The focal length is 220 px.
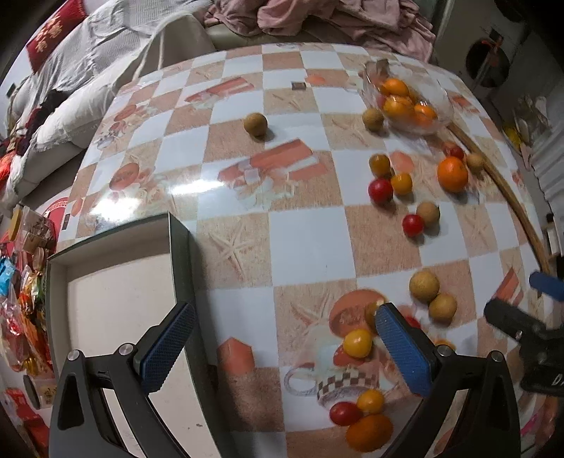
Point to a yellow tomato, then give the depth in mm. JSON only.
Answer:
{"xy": [357, 342], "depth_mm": 134}

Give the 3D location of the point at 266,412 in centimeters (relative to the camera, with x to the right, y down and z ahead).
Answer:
(-1.4, 13.6, 13.2)

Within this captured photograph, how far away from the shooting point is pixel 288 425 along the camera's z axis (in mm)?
128

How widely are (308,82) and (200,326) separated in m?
0.319

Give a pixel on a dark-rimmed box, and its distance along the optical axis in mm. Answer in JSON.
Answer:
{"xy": [176, 240], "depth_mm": 147}

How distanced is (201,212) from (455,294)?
0.250 m

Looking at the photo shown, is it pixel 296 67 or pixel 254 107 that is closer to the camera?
pixel 254 107

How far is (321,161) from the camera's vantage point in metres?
0.198

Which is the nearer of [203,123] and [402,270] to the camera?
[402,270]

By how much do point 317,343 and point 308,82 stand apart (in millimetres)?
312

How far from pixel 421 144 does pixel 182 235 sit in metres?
0.276

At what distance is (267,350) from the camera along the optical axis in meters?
0.149

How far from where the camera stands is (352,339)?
5.34 inches

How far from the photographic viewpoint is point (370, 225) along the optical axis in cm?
17.7

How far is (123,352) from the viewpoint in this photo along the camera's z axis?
2.35 inches

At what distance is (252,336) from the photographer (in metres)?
0.153

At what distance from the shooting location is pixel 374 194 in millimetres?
171

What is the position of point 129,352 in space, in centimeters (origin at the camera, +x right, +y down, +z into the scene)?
(-6.0, 4.3, 6.0)

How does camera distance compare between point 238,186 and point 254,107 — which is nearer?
point 238,186

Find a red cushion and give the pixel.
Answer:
[58, 31]
